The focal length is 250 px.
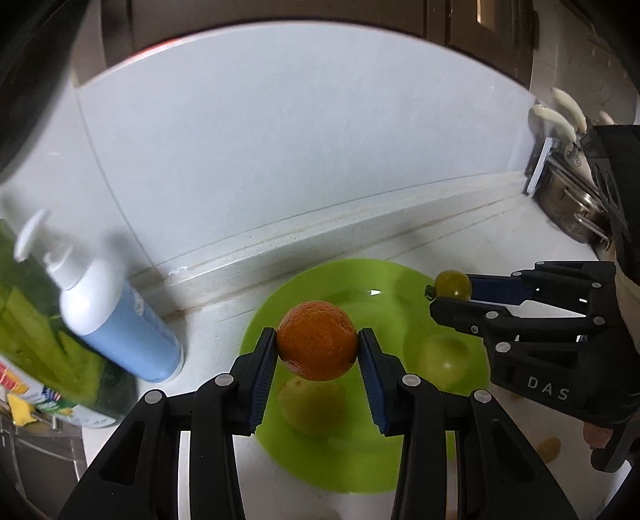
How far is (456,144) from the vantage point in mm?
260

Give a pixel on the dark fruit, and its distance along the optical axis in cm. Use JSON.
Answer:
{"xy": [453, 285], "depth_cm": 14.0}

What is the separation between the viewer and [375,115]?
19.5 cm

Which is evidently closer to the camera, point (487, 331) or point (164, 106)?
point (487, 331)

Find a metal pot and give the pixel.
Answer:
(568, 192)

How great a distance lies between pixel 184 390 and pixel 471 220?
0.45 meters

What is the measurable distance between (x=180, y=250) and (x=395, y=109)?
252mm

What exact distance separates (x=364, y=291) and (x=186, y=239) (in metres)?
0.18

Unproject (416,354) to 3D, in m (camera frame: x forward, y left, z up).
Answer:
(0.202, -0.090, -0.075)

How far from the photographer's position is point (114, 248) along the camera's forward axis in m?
0.17

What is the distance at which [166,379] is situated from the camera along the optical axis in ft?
0.59

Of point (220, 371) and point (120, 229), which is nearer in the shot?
point (120, 229)

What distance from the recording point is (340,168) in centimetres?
22.6

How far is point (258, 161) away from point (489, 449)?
0.22 meters

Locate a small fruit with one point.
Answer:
(548, 448)

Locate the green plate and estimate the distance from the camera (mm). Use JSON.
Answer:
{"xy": [360, 460], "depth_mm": 141}

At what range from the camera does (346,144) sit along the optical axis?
208 mm

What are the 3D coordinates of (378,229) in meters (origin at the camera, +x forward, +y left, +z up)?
(0.290, -0.075, 0.052)

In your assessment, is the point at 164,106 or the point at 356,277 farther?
the point at 356,277

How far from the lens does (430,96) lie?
0.638ft

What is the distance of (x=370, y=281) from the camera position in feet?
0.81
